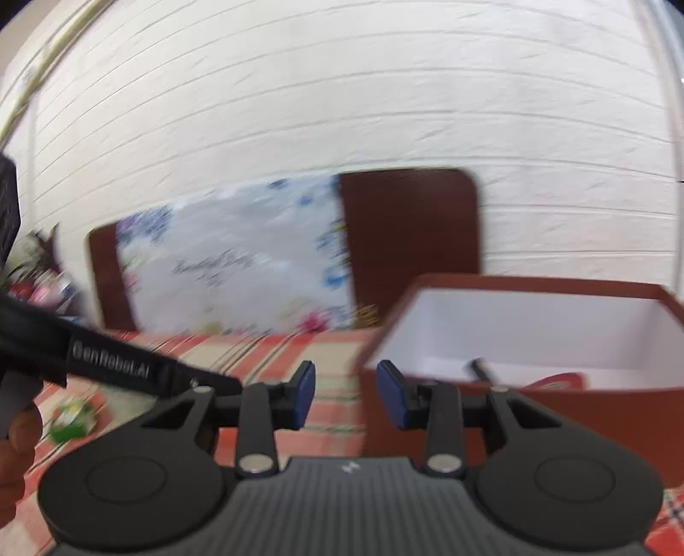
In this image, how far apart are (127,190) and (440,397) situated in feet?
2.240

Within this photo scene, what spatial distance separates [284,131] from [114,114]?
17.28 inches

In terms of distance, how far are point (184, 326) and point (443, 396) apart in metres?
0.563

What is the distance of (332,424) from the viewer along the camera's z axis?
0.889 feet

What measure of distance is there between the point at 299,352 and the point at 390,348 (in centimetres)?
19.0

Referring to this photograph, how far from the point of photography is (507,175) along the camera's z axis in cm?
39.7

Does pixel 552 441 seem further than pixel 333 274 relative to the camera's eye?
No

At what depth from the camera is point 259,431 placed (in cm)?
6.8

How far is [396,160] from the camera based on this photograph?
0.420 metres

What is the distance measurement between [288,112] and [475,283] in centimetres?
36.9

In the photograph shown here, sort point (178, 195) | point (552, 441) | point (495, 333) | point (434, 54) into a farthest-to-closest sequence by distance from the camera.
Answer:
point (178, 195)
point (434, 54)
point (495, 333)
point (552, 441)

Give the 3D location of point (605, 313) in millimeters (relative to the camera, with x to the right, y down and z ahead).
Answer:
(248, 18, 236)

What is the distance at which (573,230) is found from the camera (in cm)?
39.8

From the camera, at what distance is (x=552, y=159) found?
0.375 meters

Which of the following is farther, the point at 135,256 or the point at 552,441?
the point at 135,256

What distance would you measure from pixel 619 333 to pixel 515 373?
122mm

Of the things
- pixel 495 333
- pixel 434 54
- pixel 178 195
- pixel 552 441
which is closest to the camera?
pixel 552 441

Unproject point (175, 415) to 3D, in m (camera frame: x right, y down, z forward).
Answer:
(-0.050, 0.034, 0.076)

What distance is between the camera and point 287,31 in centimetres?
37.9

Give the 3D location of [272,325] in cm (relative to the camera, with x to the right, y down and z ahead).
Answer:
(-12.4, 4.8, 49.9)

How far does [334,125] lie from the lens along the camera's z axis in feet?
1.378

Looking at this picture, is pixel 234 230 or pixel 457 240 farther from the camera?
pixel 234 230

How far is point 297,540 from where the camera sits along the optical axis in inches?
1.46
